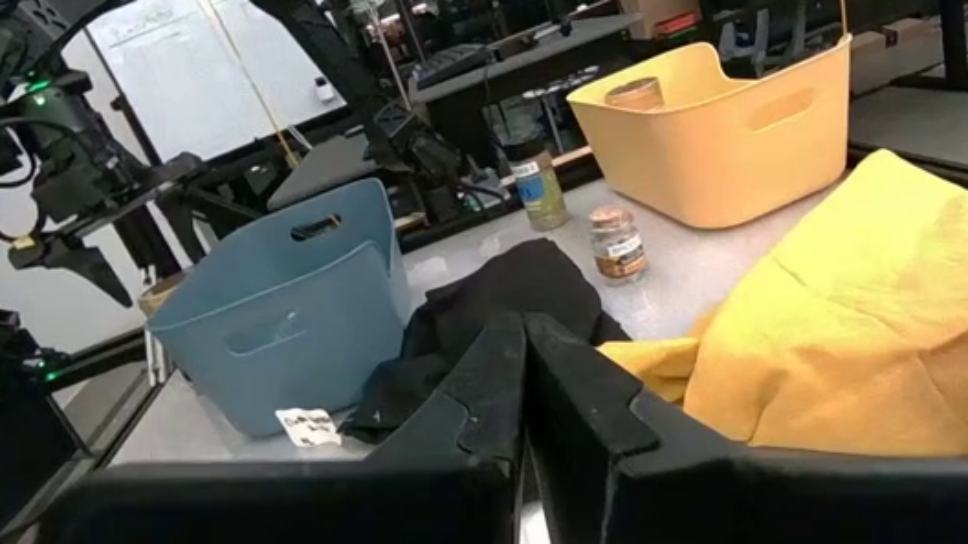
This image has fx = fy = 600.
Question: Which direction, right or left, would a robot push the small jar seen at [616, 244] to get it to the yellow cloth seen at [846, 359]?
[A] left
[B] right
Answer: [B]

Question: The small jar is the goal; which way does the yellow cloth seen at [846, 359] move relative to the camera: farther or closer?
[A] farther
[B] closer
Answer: [A]

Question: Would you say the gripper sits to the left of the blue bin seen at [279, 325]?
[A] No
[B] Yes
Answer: [A]

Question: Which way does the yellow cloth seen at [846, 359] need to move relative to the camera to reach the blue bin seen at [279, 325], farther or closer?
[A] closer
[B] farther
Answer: [B]

